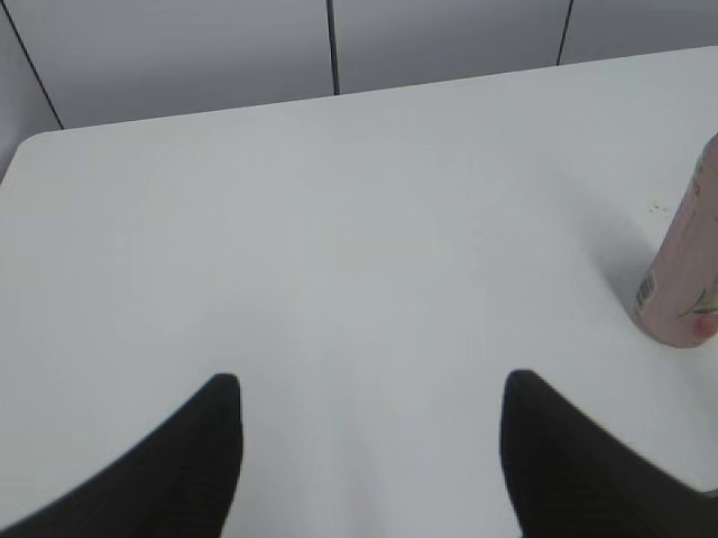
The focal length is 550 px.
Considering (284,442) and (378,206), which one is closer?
(284,442)

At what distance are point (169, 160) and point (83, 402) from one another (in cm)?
25.8

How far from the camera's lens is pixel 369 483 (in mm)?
292

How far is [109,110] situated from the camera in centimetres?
65.0

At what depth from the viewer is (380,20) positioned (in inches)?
25.32

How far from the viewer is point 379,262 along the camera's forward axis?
41.2 centimetres

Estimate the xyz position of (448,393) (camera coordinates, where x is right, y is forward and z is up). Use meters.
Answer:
(0.053, 0.329, -0.085)

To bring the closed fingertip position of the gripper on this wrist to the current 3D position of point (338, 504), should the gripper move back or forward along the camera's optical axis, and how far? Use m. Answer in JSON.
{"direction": "forward", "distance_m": 0.167}

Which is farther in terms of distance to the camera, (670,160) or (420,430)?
(670,160)

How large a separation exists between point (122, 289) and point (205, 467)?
0.340 metres

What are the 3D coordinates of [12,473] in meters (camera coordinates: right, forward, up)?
(-0.195, 0.314, -0.126)

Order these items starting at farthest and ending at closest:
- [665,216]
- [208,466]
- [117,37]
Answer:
1. [117,37]
2. [665,216]
3. [208,466]

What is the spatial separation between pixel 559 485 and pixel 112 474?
0.069 metres

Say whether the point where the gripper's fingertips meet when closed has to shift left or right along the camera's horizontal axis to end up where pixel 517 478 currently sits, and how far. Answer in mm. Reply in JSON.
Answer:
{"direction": "right", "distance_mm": 28}

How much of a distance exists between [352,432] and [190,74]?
1.594 feet

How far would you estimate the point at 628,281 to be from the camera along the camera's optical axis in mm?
386

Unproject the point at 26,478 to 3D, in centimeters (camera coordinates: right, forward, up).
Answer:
(-18.6, 31.1, -12.7)

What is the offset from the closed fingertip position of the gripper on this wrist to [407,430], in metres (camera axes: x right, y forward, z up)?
(0.025, 0.192, -0.066)

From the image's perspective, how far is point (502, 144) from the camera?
518 mm

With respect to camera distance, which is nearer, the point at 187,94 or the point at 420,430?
the point at 420,430

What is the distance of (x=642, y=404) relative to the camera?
32.1 cm

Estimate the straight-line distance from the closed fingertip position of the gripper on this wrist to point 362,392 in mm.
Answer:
217

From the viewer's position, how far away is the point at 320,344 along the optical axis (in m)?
0.360

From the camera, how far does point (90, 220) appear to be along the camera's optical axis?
0.466 m

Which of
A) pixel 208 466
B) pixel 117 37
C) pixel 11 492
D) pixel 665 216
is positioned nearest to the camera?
pixel 208 466

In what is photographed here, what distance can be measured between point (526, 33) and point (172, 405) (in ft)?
1.952

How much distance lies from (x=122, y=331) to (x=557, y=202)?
34.4 cm
